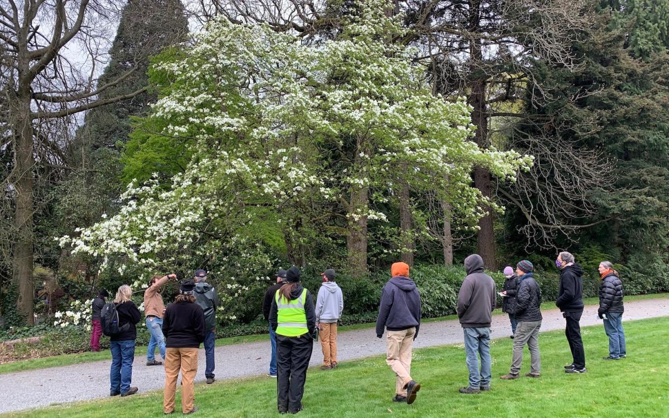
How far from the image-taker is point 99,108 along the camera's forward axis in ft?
68.1

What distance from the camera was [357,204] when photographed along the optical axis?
11.7 m

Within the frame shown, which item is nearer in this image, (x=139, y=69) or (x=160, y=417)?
(x=160, y=417)

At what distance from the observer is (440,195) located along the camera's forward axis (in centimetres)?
1215

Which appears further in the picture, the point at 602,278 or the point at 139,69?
the point at 139,69

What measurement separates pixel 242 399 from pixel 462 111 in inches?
344

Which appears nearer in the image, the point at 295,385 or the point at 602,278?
the point at 295,385

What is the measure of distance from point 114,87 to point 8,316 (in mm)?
12014

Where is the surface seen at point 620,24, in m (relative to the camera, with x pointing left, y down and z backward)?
(-14.12, -9.09, -22.80)

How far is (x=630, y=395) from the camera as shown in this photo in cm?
582

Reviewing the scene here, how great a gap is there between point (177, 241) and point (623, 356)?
9.80m

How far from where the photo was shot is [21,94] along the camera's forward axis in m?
17.3

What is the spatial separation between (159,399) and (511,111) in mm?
21805

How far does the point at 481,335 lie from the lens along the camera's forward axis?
21.1 feet

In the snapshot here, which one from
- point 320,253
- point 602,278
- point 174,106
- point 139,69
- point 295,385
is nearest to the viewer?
point 295,385

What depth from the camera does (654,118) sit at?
72.7 feet

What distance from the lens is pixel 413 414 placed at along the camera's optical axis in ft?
18.1

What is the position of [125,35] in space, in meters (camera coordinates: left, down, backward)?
(10.99, -9.12, -24.27)

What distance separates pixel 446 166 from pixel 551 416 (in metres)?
6.62

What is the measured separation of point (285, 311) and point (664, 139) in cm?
2278

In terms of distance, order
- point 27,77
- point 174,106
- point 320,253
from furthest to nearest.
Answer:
point 27,77, point 320,253, point 174,106

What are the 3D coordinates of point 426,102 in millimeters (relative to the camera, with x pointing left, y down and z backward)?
(-2347, -2733, -11828)

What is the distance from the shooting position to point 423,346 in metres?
11.1
